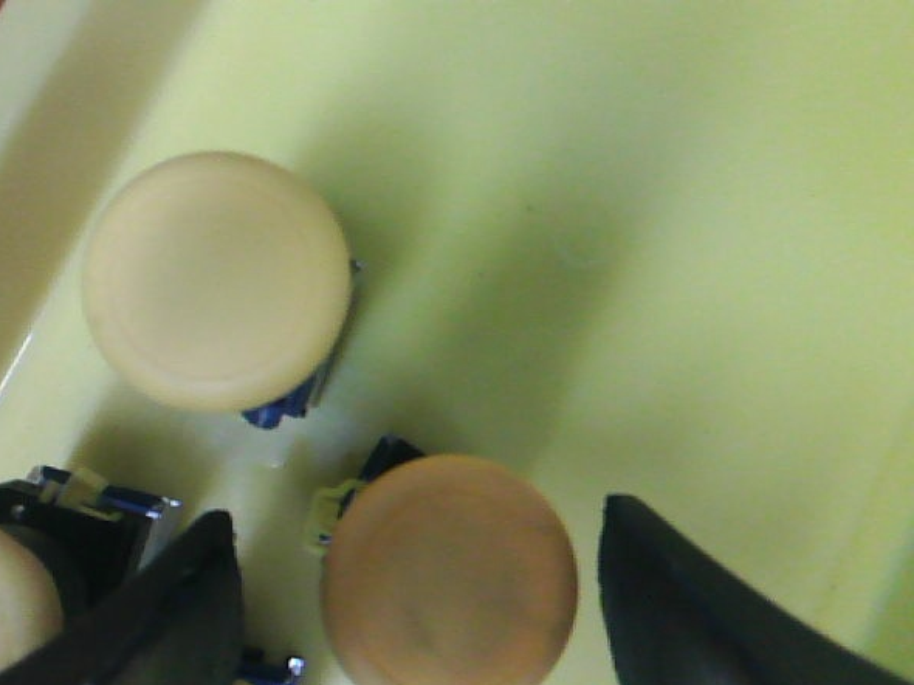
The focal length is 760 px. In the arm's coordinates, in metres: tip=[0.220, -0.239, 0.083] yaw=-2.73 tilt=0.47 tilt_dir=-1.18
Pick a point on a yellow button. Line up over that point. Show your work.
Yellow button: at (217, 267)
Going straight down, the gripper lands at: (433, 563)
Offset right in the picture ≈ -0.031 m
Offset up in the picture ≈ 0.044 m
Picture right, in the arm's axes = (cos(yaw), sin(yaw)) = (cos(-2.73), sin(-2.73)) = (-0.916, -0.400)
Picture up, in the arm's axes = (-sin(yaw), cos(yaw)) = (0.400, -0.916)
Move = offset right × picture right + offset up × picture up = -0.031 × (-0.916, -0.400) + 0.044 × (0.400, -0.916) = (0.046, -0.028) m
Target = tip + move = (0.220, -0.239) + (0.046, -0.028) = (0.266, -0.267) m
Length of the move = √(0.046² + (-0.028)²) = 0.054 m
Lined up to begin with (within 0.02 m)? 0.054 ≥ 0.02, so no
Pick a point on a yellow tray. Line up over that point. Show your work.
Yellow tray: at (626, 216)
Going straight down, the gripper lands at: (433, 563)
Offset right in the picture ≈ 0.052 m
Offset up in the picture ≈ 0.073 m
Picture right, in the arm's axes = (cos(yaw), sin(yaw)) = (cos(-2.73), sin(-2.73)) = (-0.916, -0.400)
Picture up, in the arm's axes = (-sin(yaw), cos(yaw)) = (0.400, -0.916)
Move = offset right × picture right + offset up × picture up = 0.052 × (-0.916, -0.400) + 0.073 × (0.400, -0.916) = (-0.018, -0.088) m
Target = tip + move = (0.220, -0.239) + (-0.018, -0.088) = (0.202, -0.327) m
Length of the move = √((-0.018)² + (-0.088)²) = 0.090 m
Lined up to begin with (within 0.02 m)? 0.090 ≥ 0.02, so no
